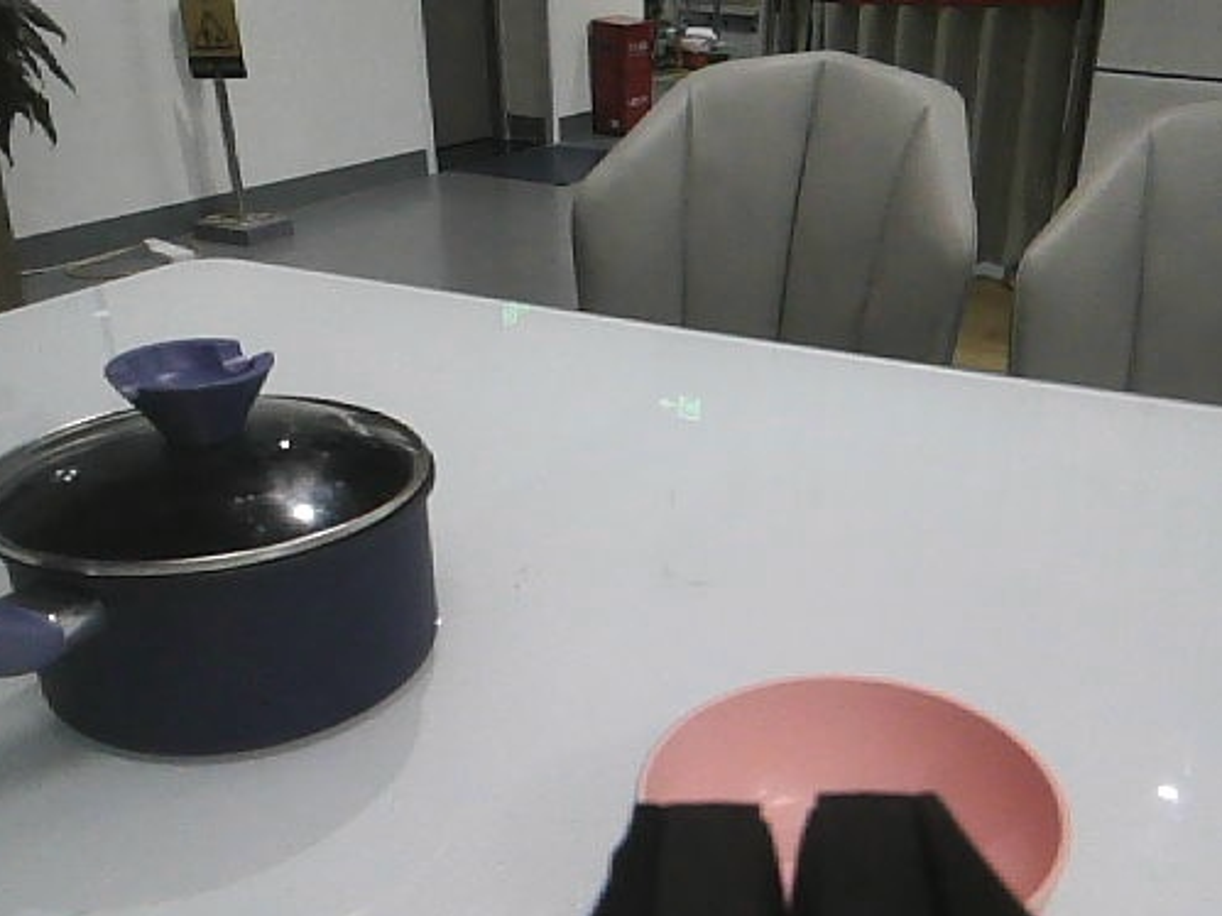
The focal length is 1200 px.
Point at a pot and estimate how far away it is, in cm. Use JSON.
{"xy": [214, 549], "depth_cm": 43.7}
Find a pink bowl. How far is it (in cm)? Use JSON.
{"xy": [775, 745], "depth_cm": 42.9}
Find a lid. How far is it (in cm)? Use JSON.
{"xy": [94, 500], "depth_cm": 45.8}
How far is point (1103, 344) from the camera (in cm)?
126.2
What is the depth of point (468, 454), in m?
0.749
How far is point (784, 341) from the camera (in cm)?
148.9
